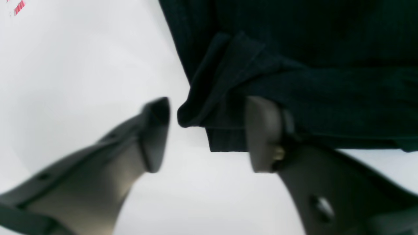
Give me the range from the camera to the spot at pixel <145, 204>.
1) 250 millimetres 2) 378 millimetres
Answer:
1
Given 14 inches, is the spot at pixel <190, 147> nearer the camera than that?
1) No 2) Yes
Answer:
2
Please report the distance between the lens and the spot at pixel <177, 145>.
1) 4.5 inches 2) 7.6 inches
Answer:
2
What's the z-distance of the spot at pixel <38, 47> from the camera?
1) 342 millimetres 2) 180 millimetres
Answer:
2
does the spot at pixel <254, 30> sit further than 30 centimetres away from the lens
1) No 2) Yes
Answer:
1
